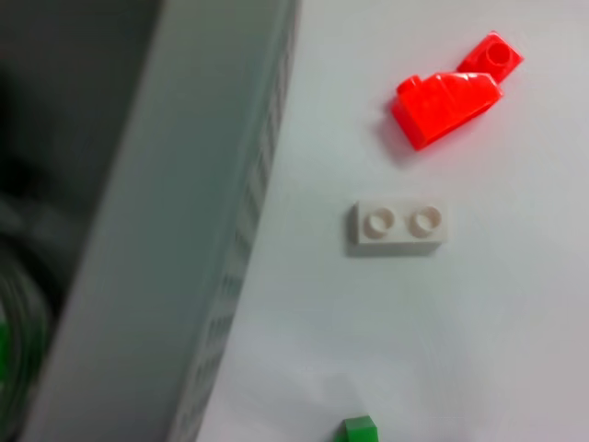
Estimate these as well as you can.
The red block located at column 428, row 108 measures 0.8 in across.
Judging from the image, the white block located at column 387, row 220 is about 1.2 in long.
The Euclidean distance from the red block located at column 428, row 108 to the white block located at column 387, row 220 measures 1.6 in.
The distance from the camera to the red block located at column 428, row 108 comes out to 7.7 in.
